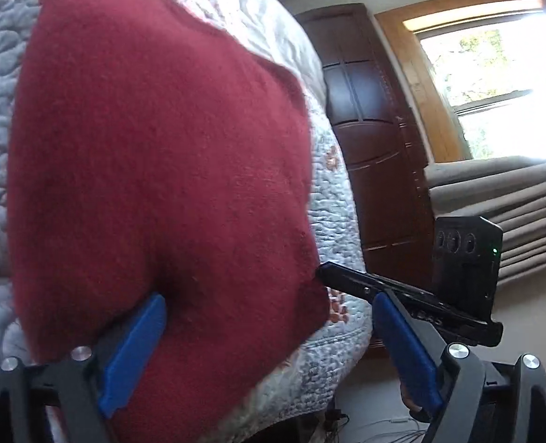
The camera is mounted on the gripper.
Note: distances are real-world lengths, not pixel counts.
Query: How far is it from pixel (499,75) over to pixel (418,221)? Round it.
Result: About 100 centimeters apart.
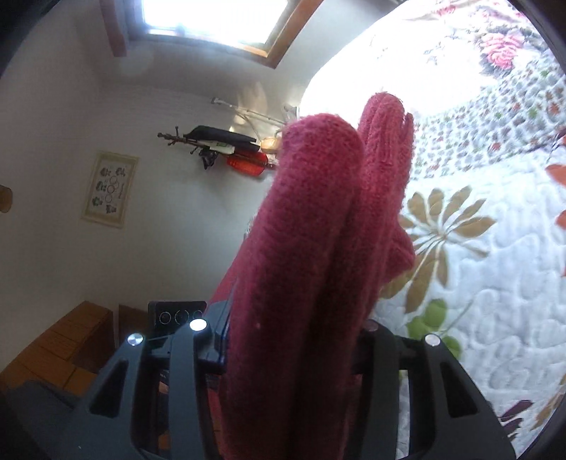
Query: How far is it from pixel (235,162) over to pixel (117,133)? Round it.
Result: About 171 centimeters apart.
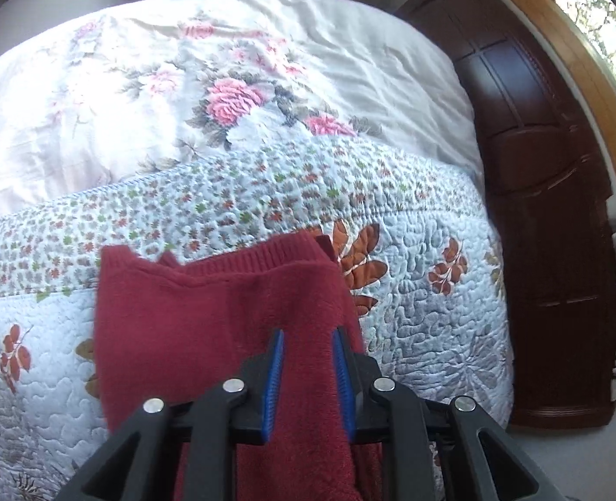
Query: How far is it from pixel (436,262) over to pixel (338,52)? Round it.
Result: About 58 centimeters apart.
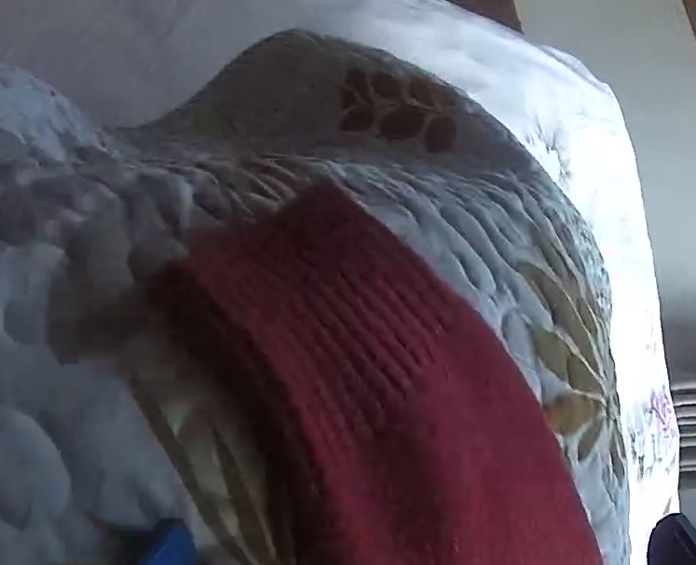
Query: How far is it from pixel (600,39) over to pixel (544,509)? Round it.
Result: About 200 centimeters apart.
